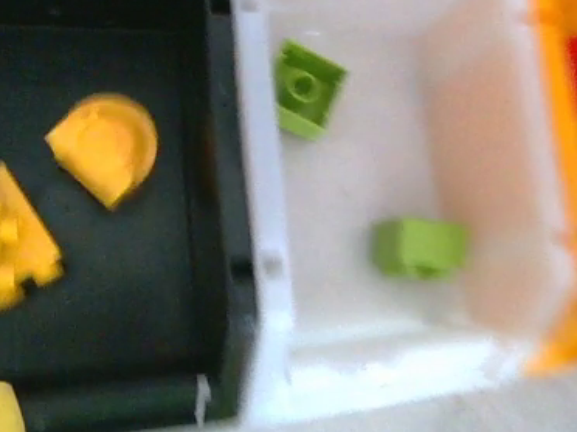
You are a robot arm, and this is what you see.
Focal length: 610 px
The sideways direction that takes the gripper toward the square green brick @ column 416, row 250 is right.
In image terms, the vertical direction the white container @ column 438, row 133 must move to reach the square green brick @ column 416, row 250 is down.
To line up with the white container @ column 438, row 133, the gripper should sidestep right.
